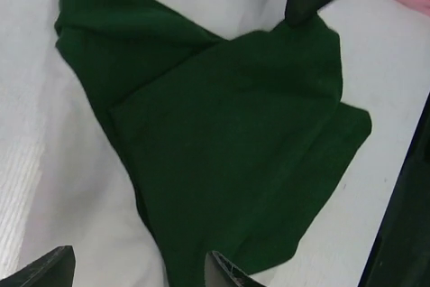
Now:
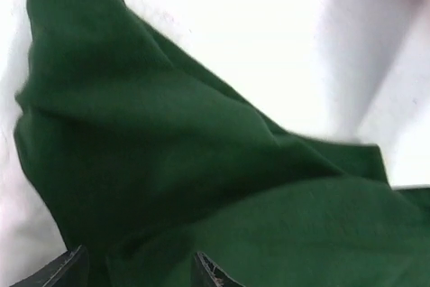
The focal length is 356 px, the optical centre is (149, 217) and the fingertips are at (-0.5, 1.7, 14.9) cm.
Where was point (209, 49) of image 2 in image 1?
out of view
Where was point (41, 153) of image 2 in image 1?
[74, 48]
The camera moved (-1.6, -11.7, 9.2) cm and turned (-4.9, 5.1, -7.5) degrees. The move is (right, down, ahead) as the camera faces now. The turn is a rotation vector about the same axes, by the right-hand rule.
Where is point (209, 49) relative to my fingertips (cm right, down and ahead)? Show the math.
In image 1: out of view, so can't triangulate
Depth by eye ~ 17.0 cm
Right of the camera = (x - centre x) * depth / focal length = (209 - 149) * 17.0 / 356 = 2.9 cm
Down from the camera = (y - centre y) * depth / focal length = (49 - 217) * 17.0 / 356 = -8.0 cm
Offset = (right, down, depth) - fingertips = (2.9, -8.0, 17.0) - (-0.5, 1.7, 14.9) = (3.4, -9.7, 2.1) cm
Between the fingers? no
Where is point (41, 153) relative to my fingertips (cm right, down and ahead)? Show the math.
In image 1: (74, 48)
Lens distortion: small
With the camera's turn undone = (74, 48) rotated by (4.9, -5.1, 7.5) degrees = (62, -6)
Shift in y = -6 - 153 = -159 px
Pixels from centre = -6 - 217 = -223 px
Depth = (focal length * move down - pixels from centre * move ahead) / shift = (356 * (-11.7) - (-223) * 9.2) / (-159) = (-4165.2 - (-2051.6)) / (-159) = -2113.6 / (-159) = 13.3 cm
Right of the camera = (x - centre x) * depth / focal length = (41 - 149) * 13.3 / 356 = -4.0 cm
Down from the camera = (y - centre y) * depth / focal length = (153 - 217) * 13.3 / 356 = -2.4 cm
Offset = (right, down, depth) - fingertips = (-4.0, -2.4, 13.3) - (-0.5, 1.7, 14.9) = (-3.5, -4.1, -1.6) cm
Between the fingers? no
